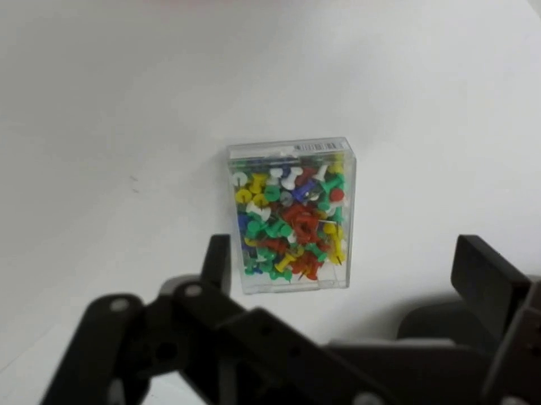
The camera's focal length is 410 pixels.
[INFO] the small box at (293, 216) ↔ the white counter at (68, 140) distance: 13.0 centimeters
[INFO] shallower of point (54, 322) and the small box at (293, 216): The small box at (293, 216)
[INFO] point (91, 119) depth (from camera): 21.9 centimeters
[INFO] the barcode at (315, 148) depth from viewpoint: 22.3 centimeters
[INFO] depth margin point (17, 261) over the white counter at (68, 140): 4.4 centimeters
